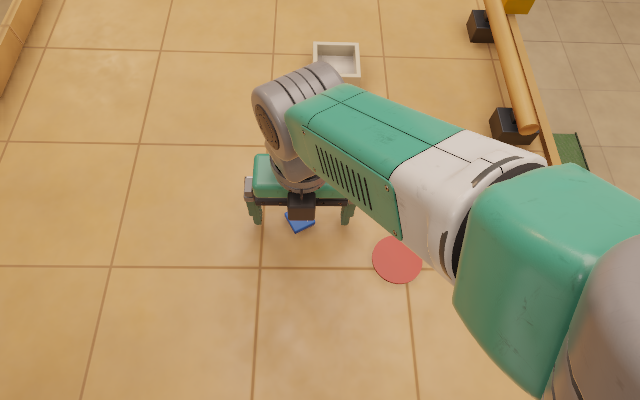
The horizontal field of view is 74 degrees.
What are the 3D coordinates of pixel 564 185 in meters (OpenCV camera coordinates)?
(0.102, -0.006, 0.177)

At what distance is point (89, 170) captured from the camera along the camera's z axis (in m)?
0.638

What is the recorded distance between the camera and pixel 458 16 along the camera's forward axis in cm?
82.8

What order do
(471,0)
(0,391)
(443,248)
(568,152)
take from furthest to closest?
(568,152) > (471,0) > (0,391) > (443,248)

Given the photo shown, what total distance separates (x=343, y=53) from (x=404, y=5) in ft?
0.652

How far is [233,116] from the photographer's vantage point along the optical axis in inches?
27.36

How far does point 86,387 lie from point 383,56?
677mm

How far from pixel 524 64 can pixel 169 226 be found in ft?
2.197

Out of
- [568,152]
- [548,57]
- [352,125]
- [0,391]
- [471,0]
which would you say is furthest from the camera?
[548,57]

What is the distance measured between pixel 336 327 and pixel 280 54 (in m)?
0.486

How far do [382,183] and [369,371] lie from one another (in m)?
0.361

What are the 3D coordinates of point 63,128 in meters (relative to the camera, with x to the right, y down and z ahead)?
(-0.405, -0.113, 0.671)

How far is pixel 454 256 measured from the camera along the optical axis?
200 mm

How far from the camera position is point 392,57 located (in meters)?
0.770

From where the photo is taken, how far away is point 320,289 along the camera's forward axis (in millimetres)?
568

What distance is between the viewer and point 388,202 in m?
0.243

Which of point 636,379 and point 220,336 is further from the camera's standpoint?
point 220,336

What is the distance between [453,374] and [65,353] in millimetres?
478

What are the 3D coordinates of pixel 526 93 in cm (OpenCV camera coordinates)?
(31.3, -16.1, 64.3)

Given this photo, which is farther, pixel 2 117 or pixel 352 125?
pixel 2 117

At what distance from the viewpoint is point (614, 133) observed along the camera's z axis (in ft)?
5.870

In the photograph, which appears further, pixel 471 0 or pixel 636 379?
pixel 471 0

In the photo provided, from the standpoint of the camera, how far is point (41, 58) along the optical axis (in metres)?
0.736
